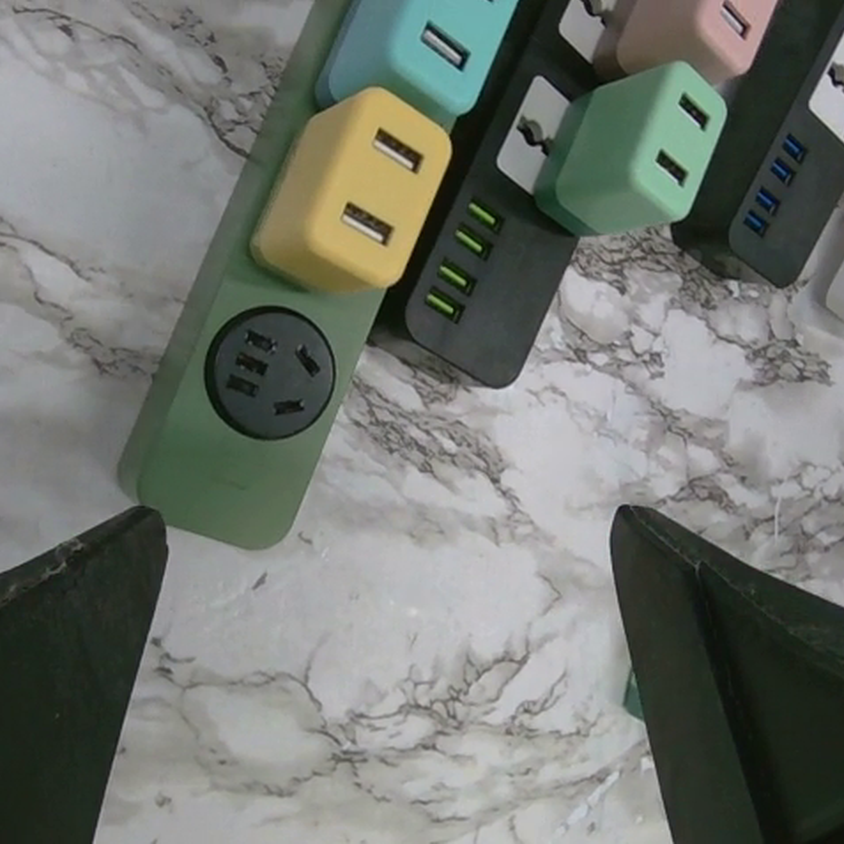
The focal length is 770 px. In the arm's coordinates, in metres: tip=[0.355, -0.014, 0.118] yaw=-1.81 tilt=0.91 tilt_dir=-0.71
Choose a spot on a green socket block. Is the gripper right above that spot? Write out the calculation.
Green socket block: at (643, 128)
Spot straight below the gripper: (264, 475)
Error right in the picture ≈ 0.090 m
Error up in the picture ≈ 0.095 m
Picture right, in the arm's axes = (cos(yaw), sin(yaw)) = (cos(-1.81), sin(-1.81)) = (-0.237, -0.972)
Picture up, in the arm's axes = (-sin(yaw), cos(yaw)) = (0.972, -0.237)
Move = error right · picture right + error up · picture up = 0.090 · (-0.237, -0.972) + 0.095 · (0.972, -0.237) = (0.071, -0.110) m
New position = tip + move = (0.355, -0.014) + (0.071, -0.110) = (0.426, -0.124) m
Length of the move = √(0.071² + (-0.110)²) = 0.131 m
Lined up (within 0.02 m)? 0.131 ≥ 0.02, so no
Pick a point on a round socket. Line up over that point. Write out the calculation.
Round socket: at (273, 370)
Spot straight below the gripper: (264, 475)
Error right in the picture ≈ 0.002 m
Error up in the picture ≈ 0.029 m
Picture right, in the arm's axes = (cos(yaw), sin(yaw)) = (cos(-1.81), sin(-1.81)) = (-0.237, -0.972)
Picture up, in the arm's axes = (-sin(yaw), cos(yaw)) = (0.972, -0.237)
Move = error right · picture right + error up · picture up = 0.002 · (-0.237, -0.972) + 0.029 · (0.972, -0.237) = (0.028, -0.009) m
New position = tip + move = (0.355, -0.014) + (0.028, -0.009) = (0.383, -0.023) m
Length of the move = √(0.028² + (-0.009)²) = 0.029 m
Lined up before moving (within 0.02 m)? 0.029 ≥ 0.02, so no
